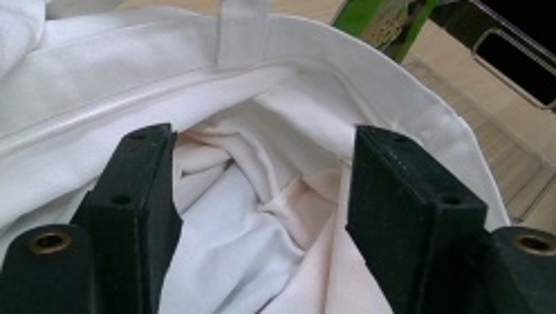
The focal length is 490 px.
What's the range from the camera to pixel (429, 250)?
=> around 0.084 metres
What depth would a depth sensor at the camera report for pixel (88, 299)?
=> around 0.060 metres
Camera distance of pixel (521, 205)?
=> around 0.408 metres
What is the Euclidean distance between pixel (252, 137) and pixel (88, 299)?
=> around 0.214 metres
